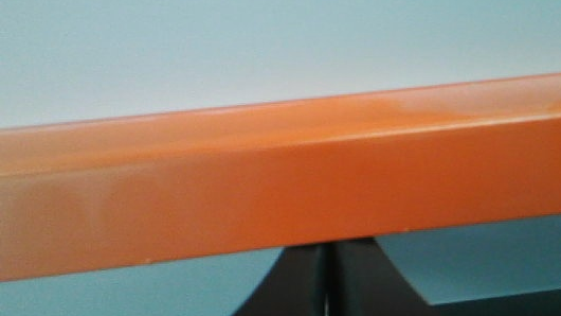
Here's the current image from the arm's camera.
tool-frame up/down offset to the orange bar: up 24 millimeters
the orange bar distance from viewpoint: 95 millimeters
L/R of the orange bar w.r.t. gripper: left
